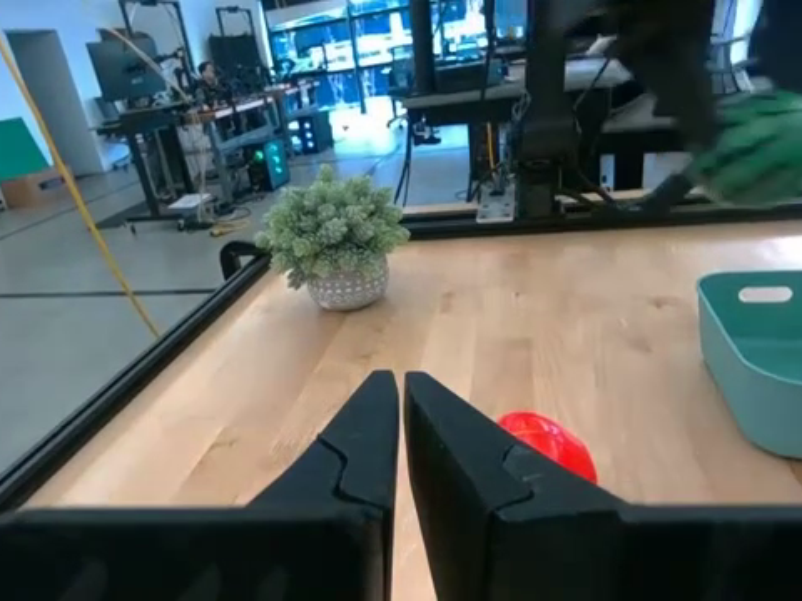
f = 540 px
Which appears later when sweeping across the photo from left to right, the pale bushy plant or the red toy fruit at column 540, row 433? the red toy fruit
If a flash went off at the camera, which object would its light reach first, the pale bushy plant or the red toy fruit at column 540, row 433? the red toy fruit
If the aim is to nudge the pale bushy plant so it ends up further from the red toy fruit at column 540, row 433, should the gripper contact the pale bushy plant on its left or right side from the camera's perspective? right
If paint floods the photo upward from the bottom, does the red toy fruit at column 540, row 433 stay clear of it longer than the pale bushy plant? no
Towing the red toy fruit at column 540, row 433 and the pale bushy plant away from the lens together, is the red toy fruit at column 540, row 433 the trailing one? yes
